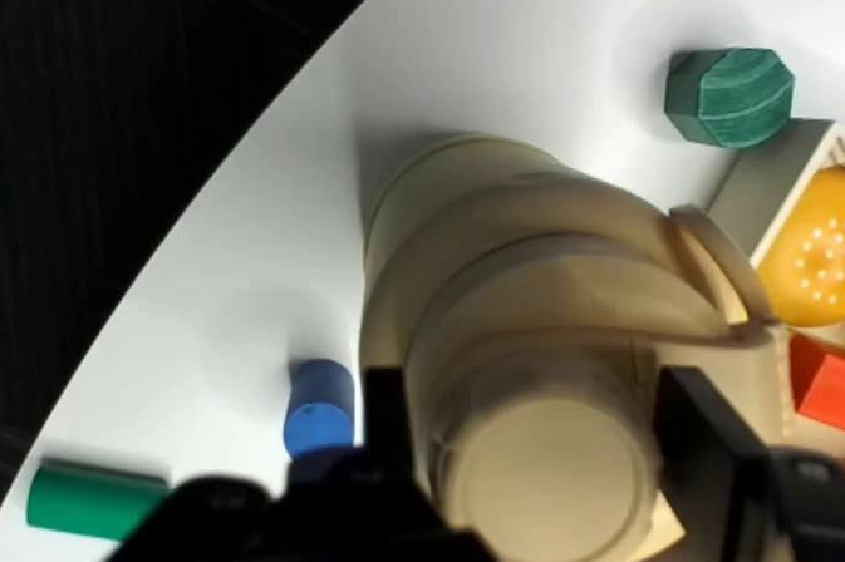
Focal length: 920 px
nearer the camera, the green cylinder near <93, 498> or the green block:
the green block
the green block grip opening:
50 millimeters
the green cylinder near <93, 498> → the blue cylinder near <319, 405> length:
125 millimeters
